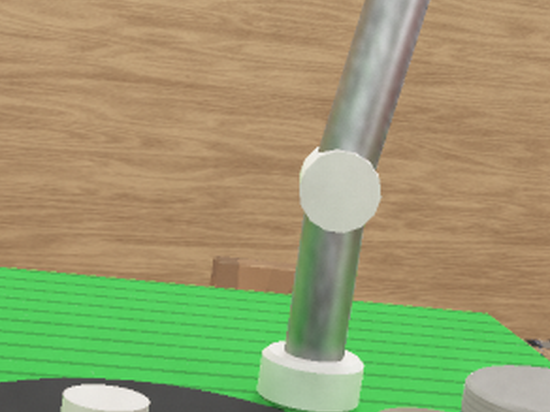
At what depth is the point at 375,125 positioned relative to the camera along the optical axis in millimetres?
992

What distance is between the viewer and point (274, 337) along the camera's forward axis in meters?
1.21

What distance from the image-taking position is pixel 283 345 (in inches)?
41.24

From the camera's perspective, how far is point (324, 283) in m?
1.01

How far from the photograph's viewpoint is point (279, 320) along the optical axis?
1273 millimetres

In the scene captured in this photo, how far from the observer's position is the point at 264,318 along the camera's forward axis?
1.27m
